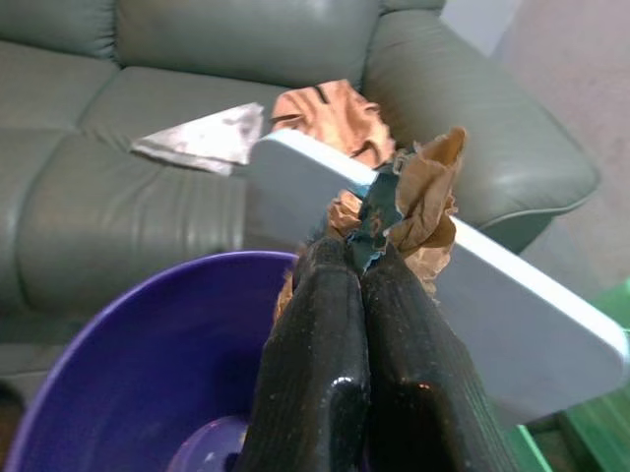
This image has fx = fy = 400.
Q: What's the distance from my viewpoint to the point at <64, 441>?
A: 25.8 cm
Q: The point at <102, 162> — depth?
A: 56.7 cm
Q: Point to a crumpled brown wrapper.
A: <419, 202>
